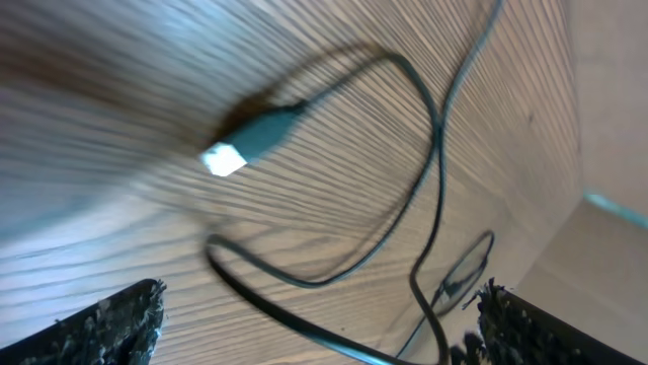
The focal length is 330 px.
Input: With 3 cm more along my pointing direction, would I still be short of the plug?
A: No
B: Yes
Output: B
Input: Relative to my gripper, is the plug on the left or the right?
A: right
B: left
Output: B
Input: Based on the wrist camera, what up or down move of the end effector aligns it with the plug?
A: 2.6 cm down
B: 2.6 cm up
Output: B
